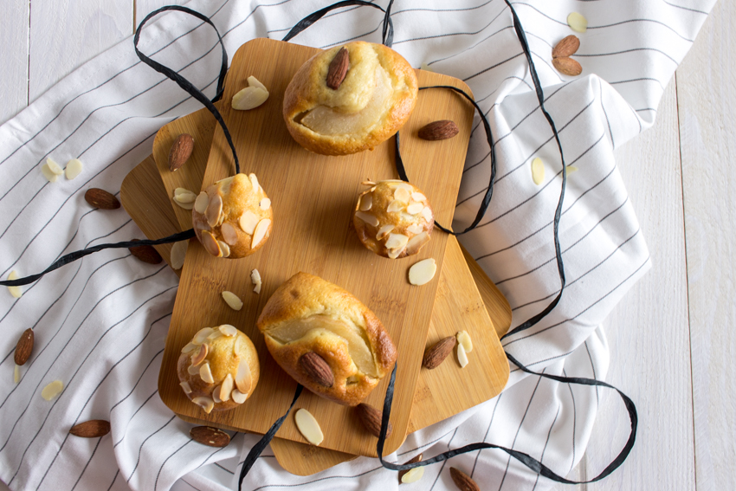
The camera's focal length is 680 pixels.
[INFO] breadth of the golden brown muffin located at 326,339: 5.6cm
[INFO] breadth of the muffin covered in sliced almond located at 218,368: 5.0cm
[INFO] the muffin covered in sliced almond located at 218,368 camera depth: 37.1cm
